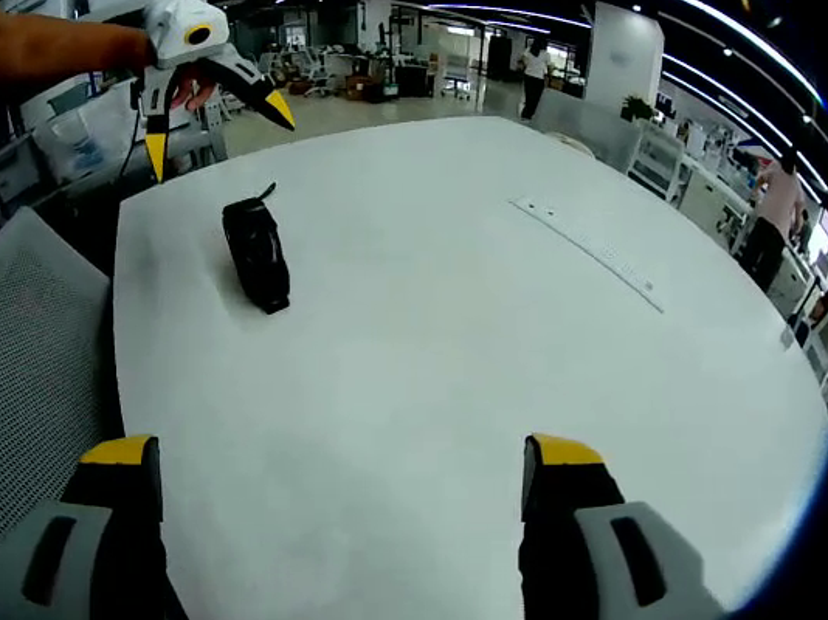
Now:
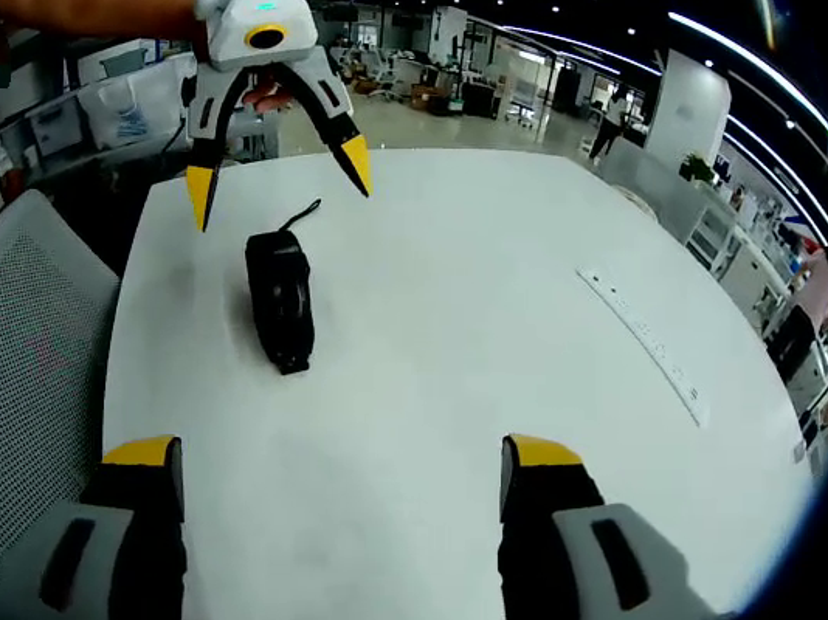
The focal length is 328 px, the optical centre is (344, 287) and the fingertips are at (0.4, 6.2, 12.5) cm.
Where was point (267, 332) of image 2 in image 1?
[250, 280]
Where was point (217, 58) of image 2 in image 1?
[164, 56]
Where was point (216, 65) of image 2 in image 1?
[160, 65]
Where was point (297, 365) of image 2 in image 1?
[279, 304]
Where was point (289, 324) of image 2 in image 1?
[266, 269]
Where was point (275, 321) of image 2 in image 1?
[254, 269]
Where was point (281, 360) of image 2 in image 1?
[264, 302]
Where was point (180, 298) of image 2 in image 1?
[168, 278]
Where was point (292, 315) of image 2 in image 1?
[267, 260]
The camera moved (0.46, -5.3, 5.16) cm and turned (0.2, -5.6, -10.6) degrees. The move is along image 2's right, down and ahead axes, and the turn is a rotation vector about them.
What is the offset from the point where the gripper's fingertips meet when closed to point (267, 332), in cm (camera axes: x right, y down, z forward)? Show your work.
Match in image 1: (250, 280)
Lens distortion: small
With the camera's turn undone = (250, 280) rotated by (-0.2, 5.6, 10.6) degrees = (286, 267)
Shift in y = 267 - 332 = -65 px
Pixels from centre = 267 - 287 = -20 px
Depth = (focal length * move down - pixels from centre * move ahead) / shift = (328 * (-5.3) - (-20) * 5.16) / (-65) = (-1738.4 - (-103.2)) / (-65) = -1635.2 / (-65) = 25.2 cm
Right of the camera = (x - centre x) * depth / focal length = (267 - 344) * 25.2 / 328 = -5.9 cm
Down from the camera = (y - centre y) * depth / focal length = (332 - 287) * 25.2 / 328 = 3.5 cm
Offset = (right, down, depth) - fingertips = (-5.9, 3.5, 25.2) - (0.4, 6.2, 12.5) = (-6.3, -2.7, 12.7) cm
Between the fingers? no
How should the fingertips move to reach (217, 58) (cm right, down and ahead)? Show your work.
Match in image 1: (164, 56)
Lens distortion: too large to triangulate
Estimated depth: about 17.3 cm
Right of the camera: about -8.7 cm
Down from the camera: about -15.8 cm
Offset = (right, down, depth) - fingertips = (-8.7, -15.8, 17.3) - (0.4, 6.2, 12.5) = (-9.1, -22.0, 4.8) cm
Between the fingers? no
